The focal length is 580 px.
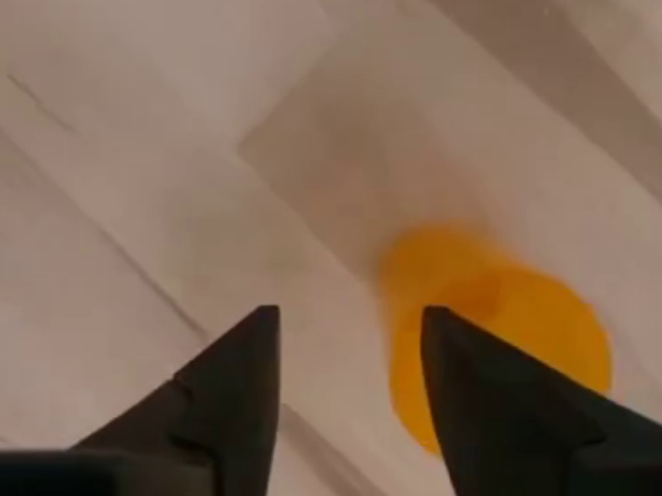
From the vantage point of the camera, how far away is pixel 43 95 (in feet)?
0.545

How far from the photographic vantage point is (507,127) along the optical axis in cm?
16.9

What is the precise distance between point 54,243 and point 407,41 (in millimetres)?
122

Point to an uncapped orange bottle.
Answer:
(554, 334)

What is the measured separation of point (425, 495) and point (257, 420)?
0.438ft

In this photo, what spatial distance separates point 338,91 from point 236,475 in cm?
12.2

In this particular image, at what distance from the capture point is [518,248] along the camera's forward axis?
6.93 inches

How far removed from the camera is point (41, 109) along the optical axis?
16.7cm

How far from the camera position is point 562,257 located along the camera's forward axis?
0.177 meters

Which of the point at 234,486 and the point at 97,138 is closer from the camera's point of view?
the point at 234,486

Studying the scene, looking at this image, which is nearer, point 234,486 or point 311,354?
point 234,486

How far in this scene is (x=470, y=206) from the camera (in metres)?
0.173

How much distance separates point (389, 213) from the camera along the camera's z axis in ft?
0.569

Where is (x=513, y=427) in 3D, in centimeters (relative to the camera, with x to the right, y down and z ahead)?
(2.2, 2.2, 7.2)

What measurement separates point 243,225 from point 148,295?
0.122 ft

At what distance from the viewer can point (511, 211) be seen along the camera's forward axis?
6.84 inches

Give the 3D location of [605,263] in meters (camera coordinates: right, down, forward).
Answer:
(0.082, 0.004, 0.177)
